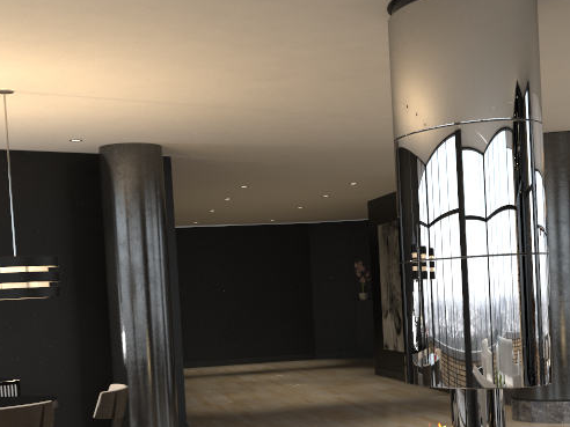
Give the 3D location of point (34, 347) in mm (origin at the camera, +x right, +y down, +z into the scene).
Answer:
(-2211, 1193, 9153)

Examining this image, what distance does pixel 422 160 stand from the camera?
4737 mm

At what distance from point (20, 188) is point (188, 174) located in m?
2.66

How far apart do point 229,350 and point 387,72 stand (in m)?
14.0

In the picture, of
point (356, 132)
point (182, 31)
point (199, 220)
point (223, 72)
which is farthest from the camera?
point (199, 220)

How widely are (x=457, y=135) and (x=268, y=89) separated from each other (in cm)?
266

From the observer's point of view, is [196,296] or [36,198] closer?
[36,198]

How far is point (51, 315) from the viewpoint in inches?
365

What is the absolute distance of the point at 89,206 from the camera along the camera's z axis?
9579 mm

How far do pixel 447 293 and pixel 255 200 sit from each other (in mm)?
10685

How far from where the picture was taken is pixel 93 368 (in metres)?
9.43

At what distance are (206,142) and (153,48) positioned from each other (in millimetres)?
3548

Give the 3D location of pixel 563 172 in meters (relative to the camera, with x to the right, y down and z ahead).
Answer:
(2.60, -0.38, 9.48)

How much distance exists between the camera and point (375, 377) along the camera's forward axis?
1535 centimetres

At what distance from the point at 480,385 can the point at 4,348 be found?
5642mm

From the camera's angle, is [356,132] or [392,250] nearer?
[356,132]

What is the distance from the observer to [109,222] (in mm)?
9154

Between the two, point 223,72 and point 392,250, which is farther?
point 392,250

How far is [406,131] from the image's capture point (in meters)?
4.86

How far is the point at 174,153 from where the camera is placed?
9.90 meters

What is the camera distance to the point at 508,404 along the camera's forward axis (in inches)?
435

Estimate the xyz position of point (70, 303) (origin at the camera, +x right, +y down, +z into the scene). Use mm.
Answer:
(-1935, 824, 9376)

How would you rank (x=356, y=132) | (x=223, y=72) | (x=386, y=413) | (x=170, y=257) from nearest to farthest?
(x=223, y=72) < (x=356, y=132) < (x=170, y=257) < (x=386, y=413)
